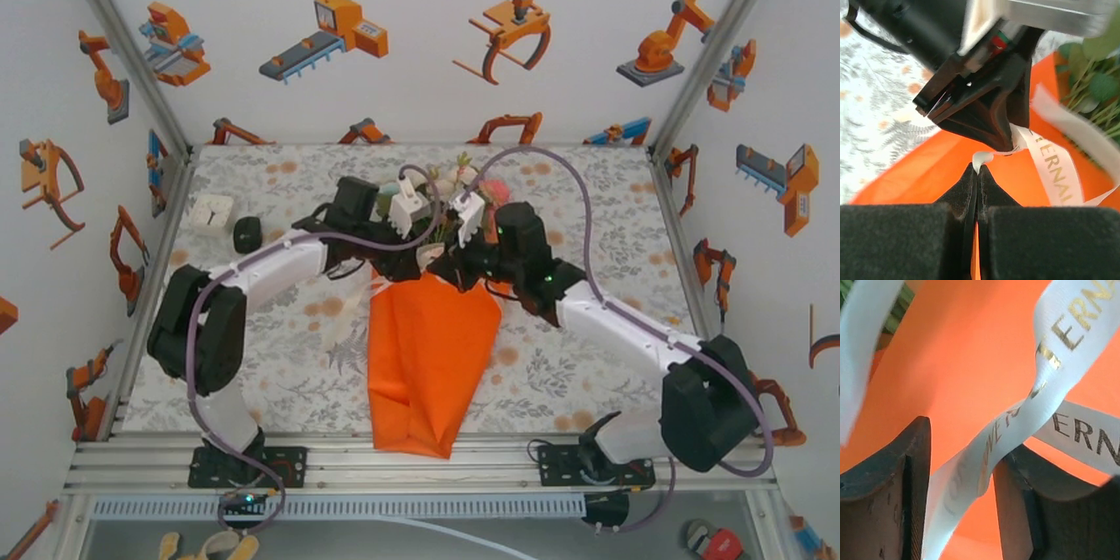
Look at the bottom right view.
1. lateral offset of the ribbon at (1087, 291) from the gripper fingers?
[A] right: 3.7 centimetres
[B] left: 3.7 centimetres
A
